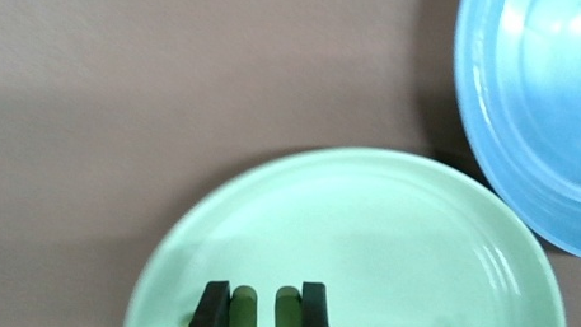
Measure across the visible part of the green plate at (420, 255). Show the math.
Real size ≈ 17.5 cm
Opposite edges: (164, 240), (561, 302)
Apparent size = √((561 − 164)² + (302 − 240)²) = 402 px
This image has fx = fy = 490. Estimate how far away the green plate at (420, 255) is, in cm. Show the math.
Distance from the camera = focal length × real size ÷ apparent size = 490 × 17.5 ÷ 402 = 21.3 cm
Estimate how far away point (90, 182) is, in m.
0.227
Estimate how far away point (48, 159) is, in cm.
22.4
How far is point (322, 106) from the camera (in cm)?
22.7
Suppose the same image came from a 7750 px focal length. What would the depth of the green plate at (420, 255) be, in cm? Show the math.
Distance from the camera = focal length × real size ÷ apparent size = 7750 × 17.5 ÷ 402 = 337.4 cm
